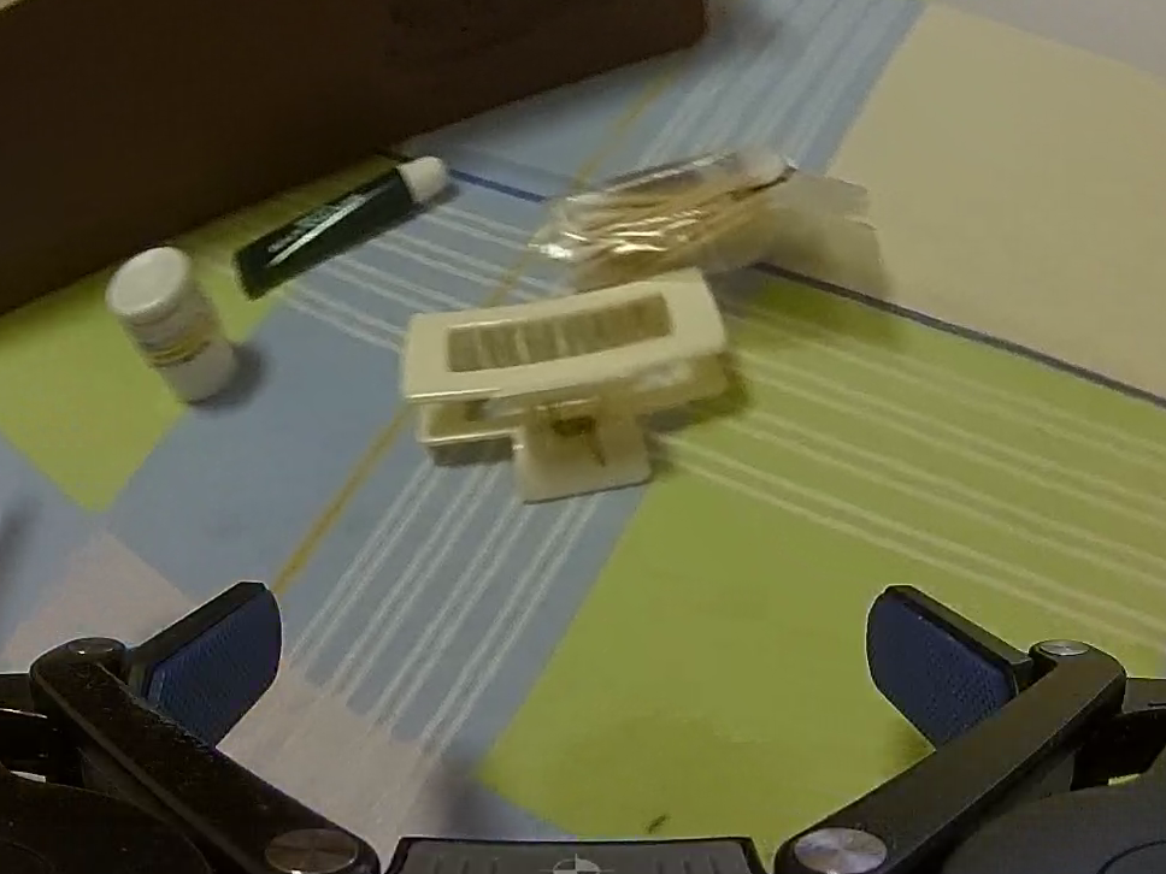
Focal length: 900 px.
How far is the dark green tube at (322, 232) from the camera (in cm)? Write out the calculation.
Physical span: about 8.0 cm
Endpoints: (238, 276), (446, 169)
Span in the image = sqrt((446 - 238)^2 + (276 - 169)^2) = 234 px
Distance from the camera = focal length * physical span / span in the image = 900 * 8.0 / 234 = 30.8 cm
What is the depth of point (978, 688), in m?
0.098
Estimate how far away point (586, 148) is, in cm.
30.8
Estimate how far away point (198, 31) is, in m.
0.254
